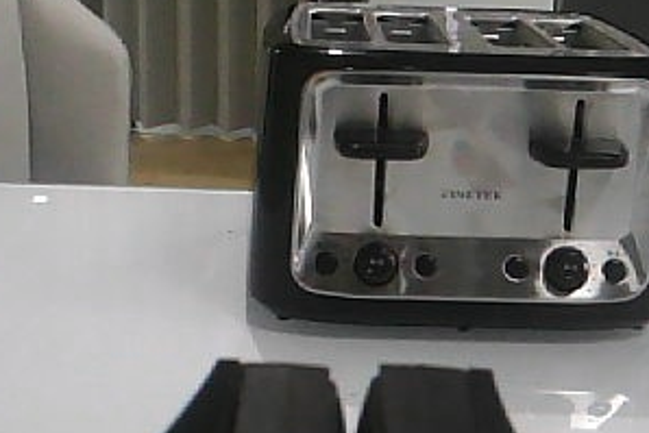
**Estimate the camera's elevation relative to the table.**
26.9 centimeters.

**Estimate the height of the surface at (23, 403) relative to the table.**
0.0 centimeters.

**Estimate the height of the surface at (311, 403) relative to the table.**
21.7 centimeters.

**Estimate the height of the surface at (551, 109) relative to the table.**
14.3 centimeters.

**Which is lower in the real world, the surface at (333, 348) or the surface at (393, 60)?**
The surface at (333, 348).

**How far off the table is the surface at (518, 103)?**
14.5 centimeters.

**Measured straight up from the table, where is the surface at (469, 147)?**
11.8 centimeters.

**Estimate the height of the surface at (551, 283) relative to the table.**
3.9 centimeters.

